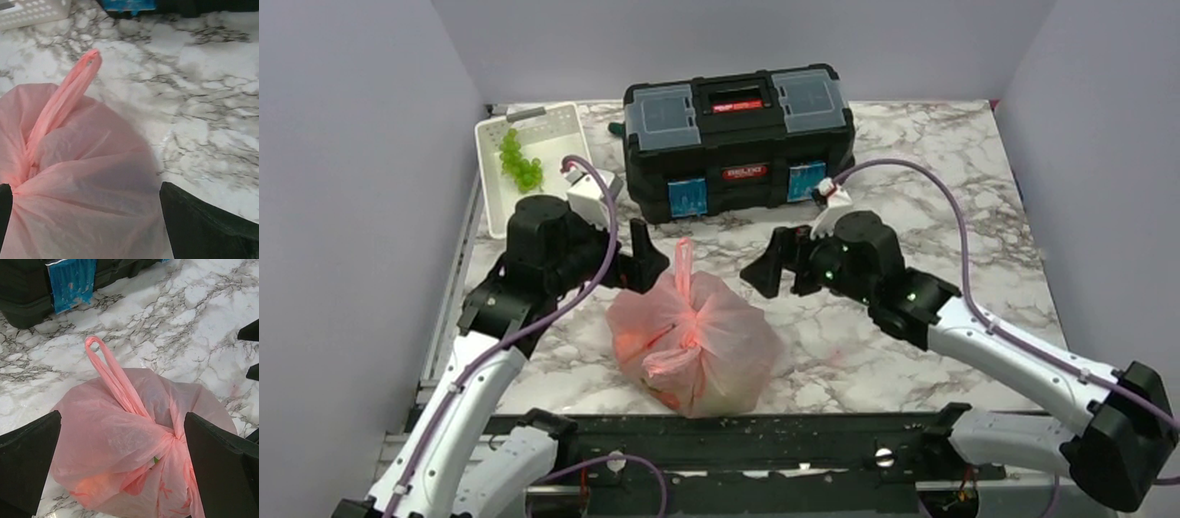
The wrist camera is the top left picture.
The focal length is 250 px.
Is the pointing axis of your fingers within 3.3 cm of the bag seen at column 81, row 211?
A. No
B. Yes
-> A
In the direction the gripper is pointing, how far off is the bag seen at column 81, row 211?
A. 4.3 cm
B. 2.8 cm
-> B
